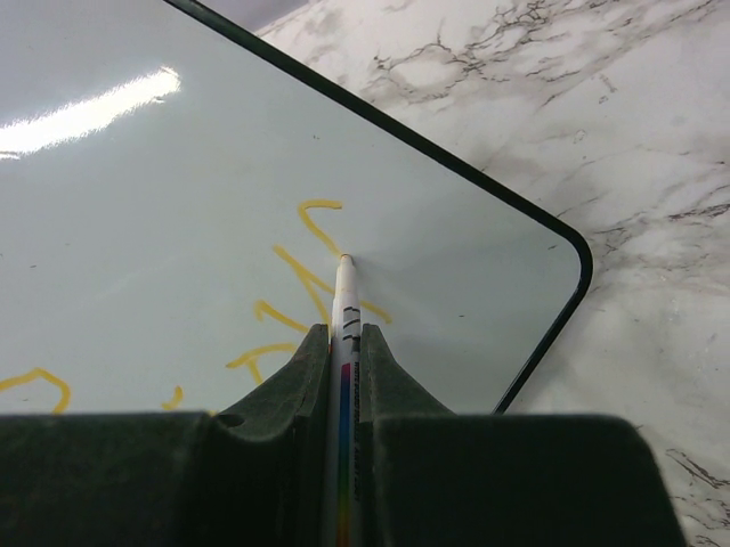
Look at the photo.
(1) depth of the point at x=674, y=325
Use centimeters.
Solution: 20.3 cm.
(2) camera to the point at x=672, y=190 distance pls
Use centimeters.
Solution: 21.0 cm.
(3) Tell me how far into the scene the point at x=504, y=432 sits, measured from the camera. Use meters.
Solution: 0.040 m.
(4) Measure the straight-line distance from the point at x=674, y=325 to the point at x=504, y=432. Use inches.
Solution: 8.2 in.
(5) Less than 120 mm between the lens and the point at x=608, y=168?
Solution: No.
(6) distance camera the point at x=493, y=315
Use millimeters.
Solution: 195 mm.
